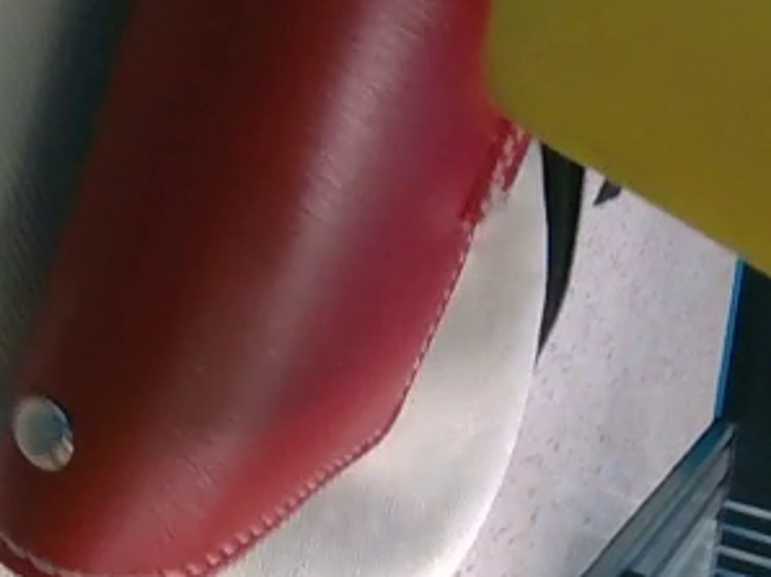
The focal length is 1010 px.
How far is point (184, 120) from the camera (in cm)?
14.8
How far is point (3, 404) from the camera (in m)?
0.173
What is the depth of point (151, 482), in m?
0.152
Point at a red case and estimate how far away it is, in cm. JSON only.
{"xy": [304, 153], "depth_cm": 14.7}
